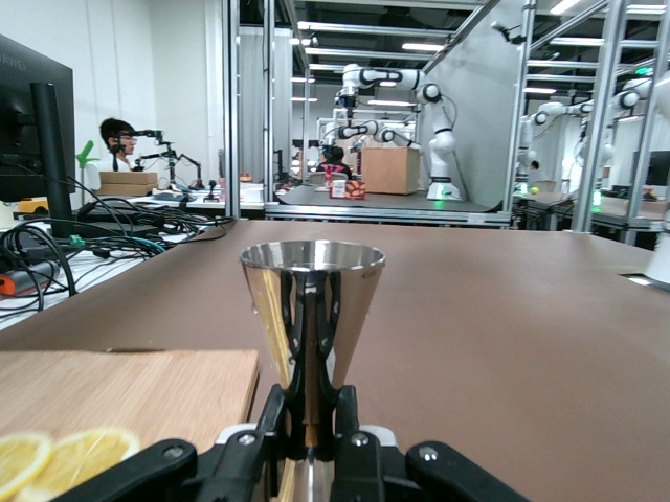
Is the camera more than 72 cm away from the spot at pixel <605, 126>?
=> yes
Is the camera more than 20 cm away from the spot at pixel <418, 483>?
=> no
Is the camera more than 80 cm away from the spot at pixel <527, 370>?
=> no
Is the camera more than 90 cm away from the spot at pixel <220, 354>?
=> no
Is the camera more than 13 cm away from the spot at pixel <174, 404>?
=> yes
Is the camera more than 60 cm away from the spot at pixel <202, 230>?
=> yes
